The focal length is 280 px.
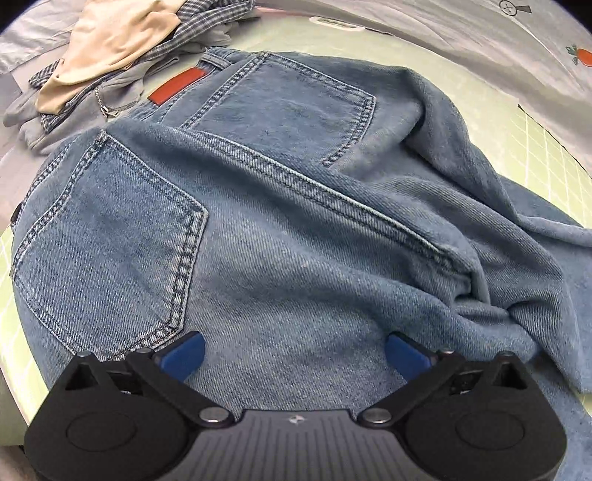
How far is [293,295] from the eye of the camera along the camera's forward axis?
13.1 cm

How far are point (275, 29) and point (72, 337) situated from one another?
447 millimetres

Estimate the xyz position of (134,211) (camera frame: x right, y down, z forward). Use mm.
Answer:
(-98, -34, 144)

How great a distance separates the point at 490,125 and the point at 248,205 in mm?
296

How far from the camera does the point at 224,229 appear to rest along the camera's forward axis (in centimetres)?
14.0

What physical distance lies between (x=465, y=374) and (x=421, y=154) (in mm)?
171

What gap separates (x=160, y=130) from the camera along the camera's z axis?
14.3cm

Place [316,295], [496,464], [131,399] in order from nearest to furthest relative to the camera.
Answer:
[496,464], [131,399], [316,295]

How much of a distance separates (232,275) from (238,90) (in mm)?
168

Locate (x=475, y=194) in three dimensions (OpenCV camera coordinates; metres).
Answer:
(0.134, -0.055, 0.173)

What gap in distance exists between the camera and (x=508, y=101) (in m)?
0.262

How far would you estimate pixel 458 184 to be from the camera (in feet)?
0.584

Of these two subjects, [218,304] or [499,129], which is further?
[499,129]

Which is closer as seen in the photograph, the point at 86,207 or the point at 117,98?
the point at 86,207

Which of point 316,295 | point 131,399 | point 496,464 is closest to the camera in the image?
point 496,464

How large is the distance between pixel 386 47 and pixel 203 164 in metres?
0.341

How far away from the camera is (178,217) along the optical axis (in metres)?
0.143

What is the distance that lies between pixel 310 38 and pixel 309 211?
32.5cm

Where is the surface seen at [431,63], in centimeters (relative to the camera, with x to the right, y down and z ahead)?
(18.8, -28.8, 27.7)

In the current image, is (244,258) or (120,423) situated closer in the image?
(120,423)

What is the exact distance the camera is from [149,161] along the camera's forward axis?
0.486ft

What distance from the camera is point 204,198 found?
14.6cm

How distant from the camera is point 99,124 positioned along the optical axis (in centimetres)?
21.9
